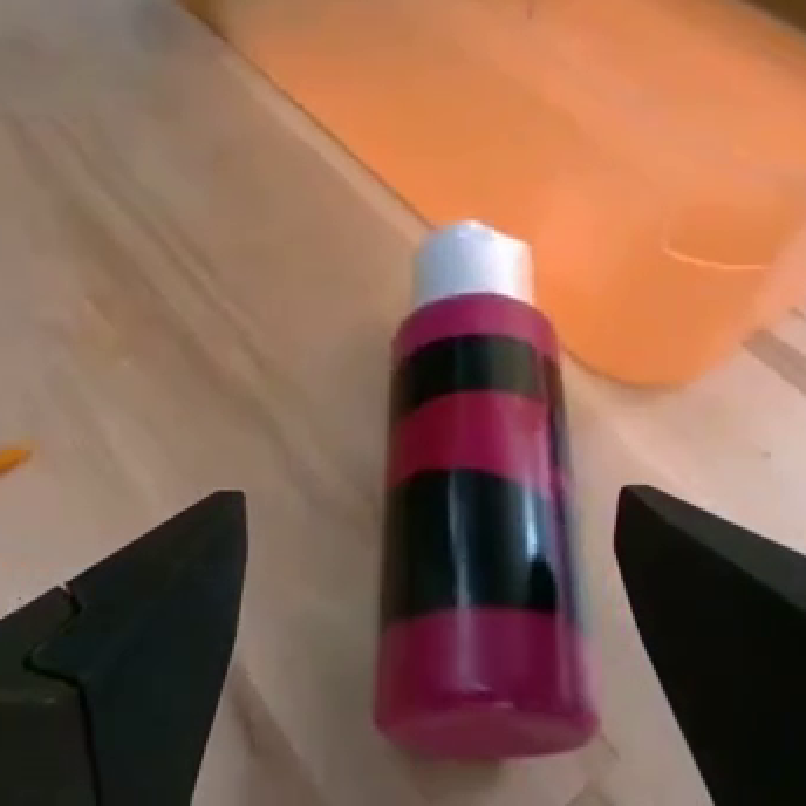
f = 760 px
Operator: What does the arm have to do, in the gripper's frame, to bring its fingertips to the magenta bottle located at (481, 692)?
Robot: Right by 0 cm, down by 2 cm, back by 2 cm
